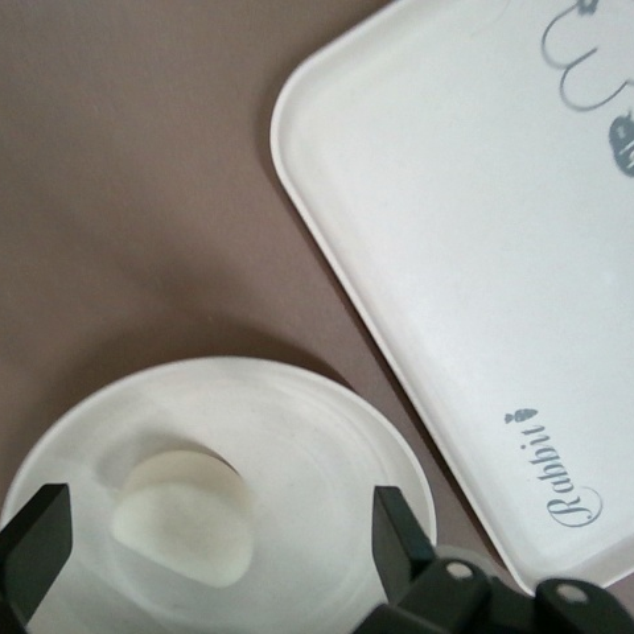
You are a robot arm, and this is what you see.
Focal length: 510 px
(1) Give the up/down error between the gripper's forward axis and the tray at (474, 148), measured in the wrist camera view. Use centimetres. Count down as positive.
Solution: -12.9
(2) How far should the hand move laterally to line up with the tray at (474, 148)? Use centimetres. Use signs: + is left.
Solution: -10.1
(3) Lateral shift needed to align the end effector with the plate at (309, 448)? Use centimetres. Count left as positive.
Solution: -3.6
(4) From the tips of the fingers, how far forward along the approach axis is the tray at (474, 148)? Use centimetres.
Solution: 5.7
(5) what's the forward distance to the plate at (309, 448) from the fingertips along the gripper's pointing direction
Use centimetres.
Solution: 7.3
